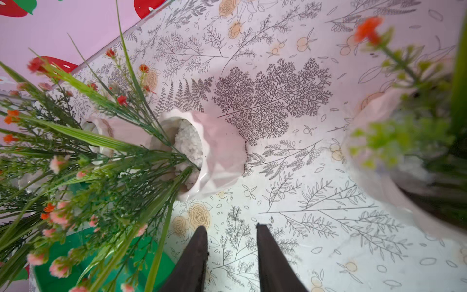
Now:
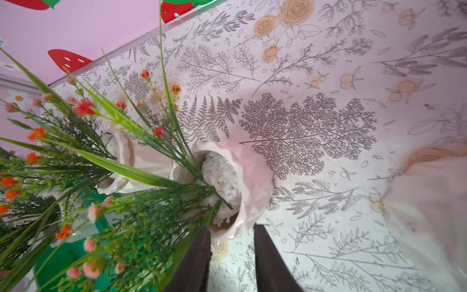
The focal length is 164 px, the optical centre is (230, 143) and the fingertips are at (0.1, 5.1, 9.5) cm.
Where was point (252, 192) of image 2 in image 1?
[215, 149]
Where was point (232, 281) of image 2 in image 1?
[217, 250]
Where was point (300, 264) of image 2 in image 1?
[274, 222]
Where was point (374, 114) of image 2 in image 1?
[328, 70]
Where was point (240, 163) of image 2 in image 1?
[201, 123]
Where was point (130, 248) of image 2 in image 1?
[98, 202]
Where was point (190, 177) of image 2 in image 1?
[161, 148]
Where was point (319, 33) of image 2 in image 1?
[276, 3]
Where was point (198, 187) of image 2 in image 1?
[168, 154]
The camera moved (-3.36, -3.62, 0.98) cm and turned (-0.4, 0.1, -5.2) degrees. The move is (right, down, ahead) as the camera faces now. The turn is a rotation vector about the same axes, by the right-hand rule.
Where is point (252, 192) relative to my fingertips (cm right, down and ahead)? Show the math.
Same point in image 1: (215, 149)
Lens distortion: small
Without the rotation = (215, 149) rotated by (0.4, -0.1, 5.2) degrees = (214, 146)
Shift in y = 146 - 192 = -46 px
Pixels from centre = 146 - 143 = 3 px
Depth = (focal length * move down - pixels from centre * move ahead) / shift = (164 * (-3.62) - 3 * 0.98) / (-46) = (-593.68 - 2.94) / (-46) = -596.62 / (-46) = 13.0 cm
Right of the camera: about 1.7 cm
Down from the camera: about 3.6 cm
Offset = (right, down, depth) - fingertips = (1.7, 3.6, 13.0) - (0.1, 5.1, 9.5) = (1.6, -1.5, 3.5) cm
Between the fingers? no
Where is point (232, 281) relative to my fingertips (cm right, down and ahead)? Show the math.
Same point in image 1: (217, 250)
Lens distortion: small
Without the rotation = (217, 250) rotated by (0.4, -0.1, 5.2) degrees = (207, 247)
Shift in y = 247 - 281 = -34 px
Pixels from centre = 247 - 143 = 104 px
Depth = (focal length * move down - pixels from centre * move ahead) / shift = (164 * (-3.62) - 104 * 0.98) / (-34) = (-593.68 - 101.92) / (-34) = -695.6 / (-34) = 20.5 cm
Right of the camera: about 0.3 cm
Down from the camera: about 16.1 cm
Offset = (right, down, depth) - fingertips = (0.3, 16.1, 20.5) - (0.1, 5.1, 9.5) = (0.2, 11.0, 11.0) cm
Between the fingers? no
